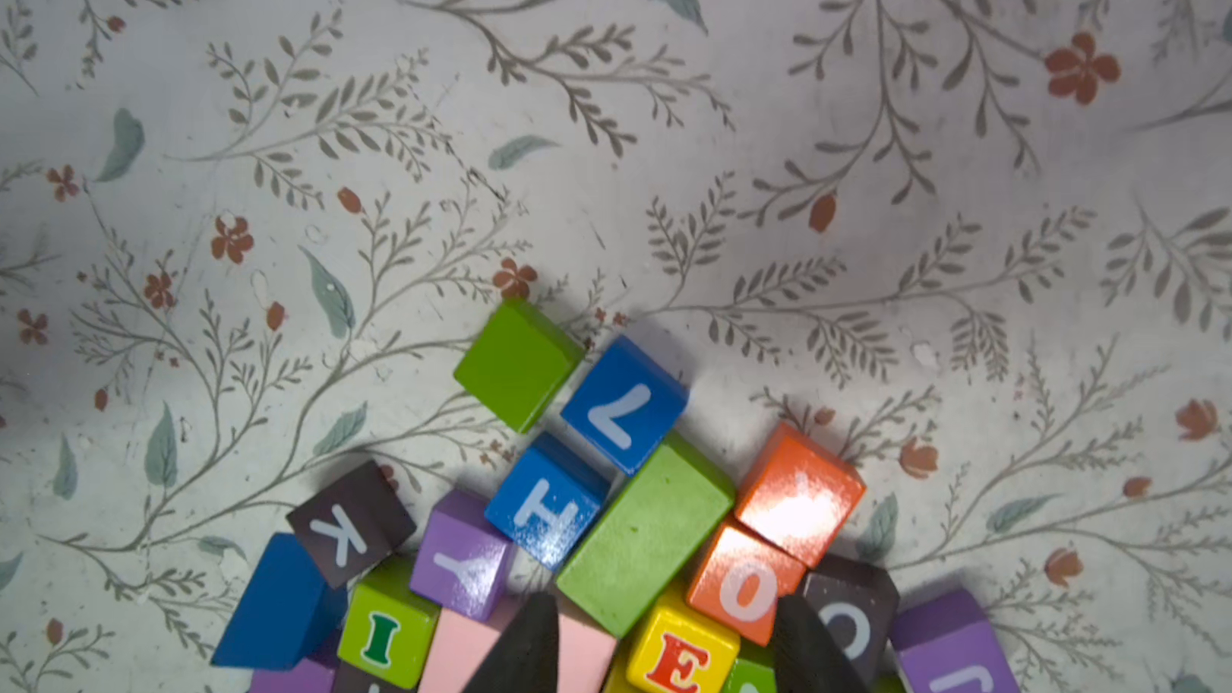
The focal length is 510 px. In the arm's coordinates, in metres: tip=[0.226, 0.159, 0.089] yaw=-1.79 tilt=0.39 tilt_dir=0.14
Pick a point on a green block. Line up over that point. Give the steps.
Green block: pixel (517, 365)
Where the gripper would land: (698, 491)
Error right in the image ≈ -0.057 m
Error up in the image ≈ 0.036 m
Image right, in the arm's axes = (cos(yaw), sin(yaw)) = (cos(-1.79), sin(-1.79)) = (-0.217, -0.976)
Image up, in the arm's axes = (-sin(yaw), cos(yaw)) = (0.976, -0.217)
Move = error right × image right + error up × image up = -0.057 × (-0.217, -0.976) + 0.036 × (0.976, -0.217) = (0.048, 0.048) m
Target = tip + move = (0.226, 0.159) + (0.048, 0.048) = (0.274, 0.207) m
Length of the move = √(0.048² + 0.048²) = 0.068 m
Lined up before moving (within 0.02 m)? 0.068 ≥ 0.02, so no
